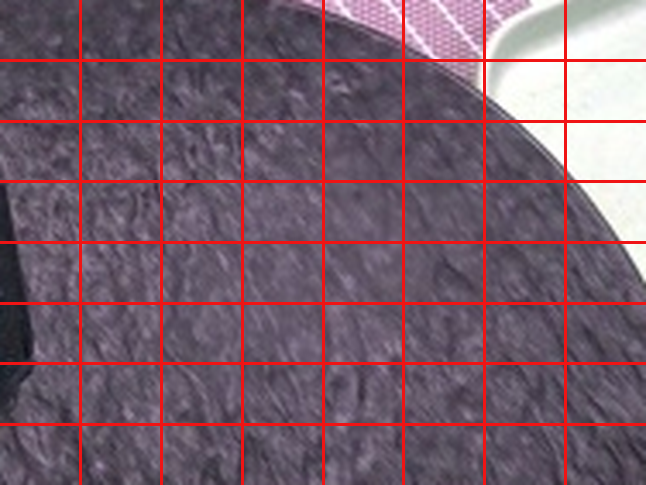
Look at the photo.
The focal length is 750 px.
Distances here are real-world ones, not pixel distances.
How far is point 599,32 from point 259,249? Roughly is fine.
12 cm

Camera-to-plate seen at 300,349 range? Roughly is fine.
15 cm

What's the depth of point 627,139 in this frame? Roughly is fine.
20 cm

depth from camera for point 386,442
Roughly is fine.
14 cm

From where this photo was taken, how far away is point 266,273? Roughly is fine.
16 cm

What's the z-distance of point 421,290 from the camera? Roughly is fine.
16 cm

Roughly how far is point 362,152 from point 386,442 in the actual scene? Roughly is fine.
6 cm

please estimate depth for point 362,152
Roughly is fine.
17 cm

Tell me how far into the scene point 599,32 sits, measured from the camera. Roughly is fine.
21 cm

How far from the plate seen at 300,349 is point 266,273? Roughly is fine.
2 cm

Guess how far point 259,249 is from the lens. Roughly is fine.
16 cm

